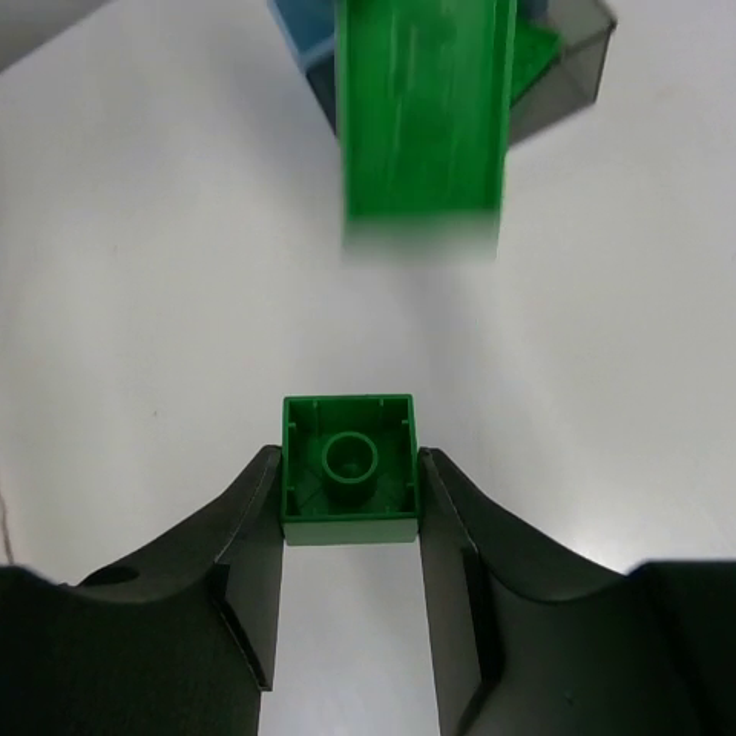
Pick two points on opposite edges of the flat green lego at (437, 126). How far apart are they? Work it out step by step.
Actual size ≈ 3.3 cm
Opposite edges: (338, 126), (509, 126)
Apparent size = 509 - 338 = 171 px
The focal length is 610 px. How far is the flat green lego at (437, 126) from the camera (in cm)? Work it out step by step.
Distance from the camera = focal length × actual size / apparent size = 610 × 3.3 / 171 = 11.8 cm
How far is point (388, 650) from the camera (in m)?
0.330
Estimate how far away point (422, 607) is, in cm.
33.1
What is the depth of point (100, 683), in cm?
4.8
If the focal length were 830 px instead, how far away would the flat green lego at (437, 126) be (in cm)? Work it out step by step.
Distance from the camera = focal length × actual size / apparent size = 830 × 3.3 / 171 = 16.0 cm
